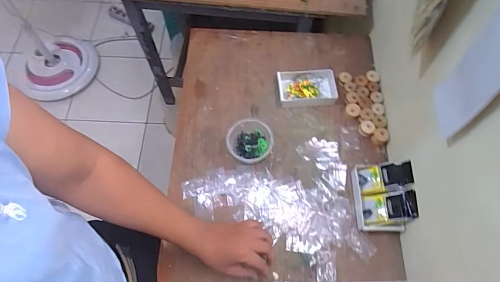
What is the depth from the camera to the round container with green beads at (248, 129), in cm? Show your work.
Edge pixels: (225, 140), (274, 140)
Actual span across the view ≈ 11.1 cm
Apparent span = 274 - 225 = 49 px
Focal length ≈ 330 px
Depth = focal length × actual span / apparent span = 330 × 11.1 / 49 = 74.8 cm
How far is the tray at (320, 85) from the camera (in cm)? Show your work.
Edge pixels: (278, 89), (336, 86)
Actual span across the view ≈ 14.6 cm
Apparent span = √((336 - 278)² + (89 - 86)²) = 58 px
Depth = focal length × actual span / apparent span = 330 × 14.6 / 58 = 83.1 cm
